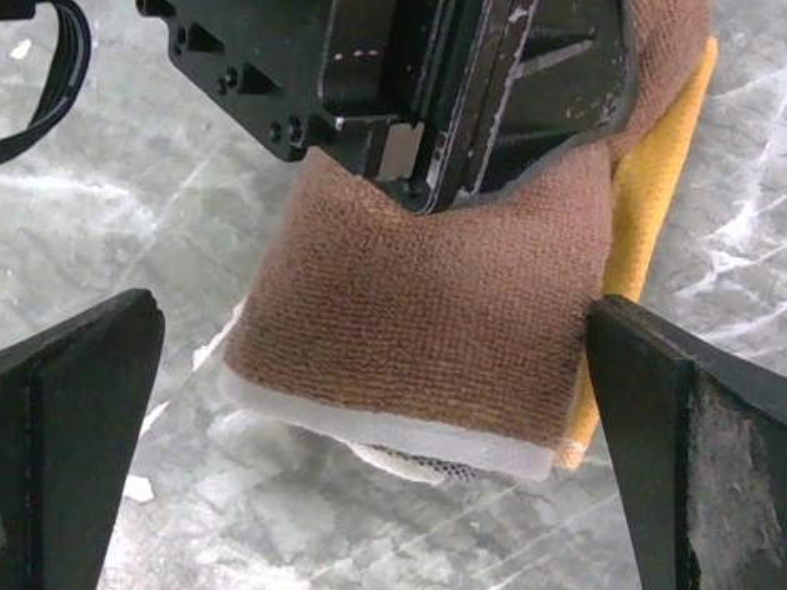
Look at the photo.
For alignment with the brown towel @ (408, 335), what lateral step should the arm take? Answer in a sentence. Centering the tool tip on the brown towel calls for a sideways translation of 0.3 inches to the right.
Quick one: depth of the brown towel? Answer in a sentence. From the lens, the brown towel is about 5.3 inches away.
